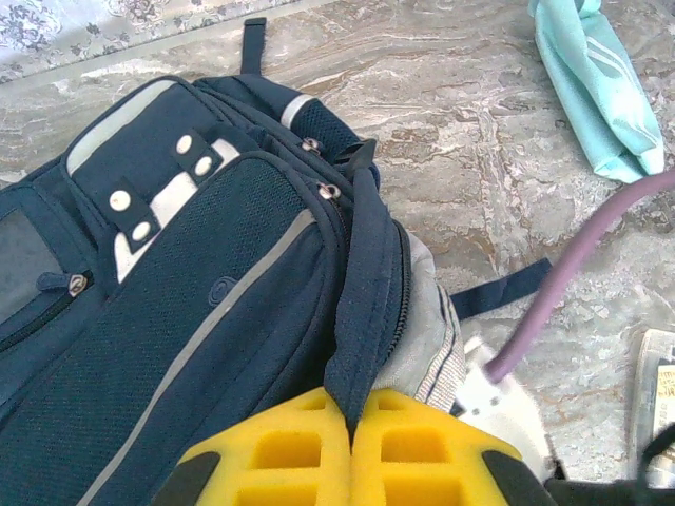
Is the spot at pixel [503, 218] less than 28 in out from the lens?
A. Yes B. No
A
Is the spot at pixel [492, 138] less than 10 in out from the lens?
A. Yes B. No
B
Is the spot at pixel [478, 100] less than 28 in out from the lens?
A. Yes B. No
A
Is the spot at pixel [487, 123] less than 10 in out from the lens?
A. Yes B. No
B
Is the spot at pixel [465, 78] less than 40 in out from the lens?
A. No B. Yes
B
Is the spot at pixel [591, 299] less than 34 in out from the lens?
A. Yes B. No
A
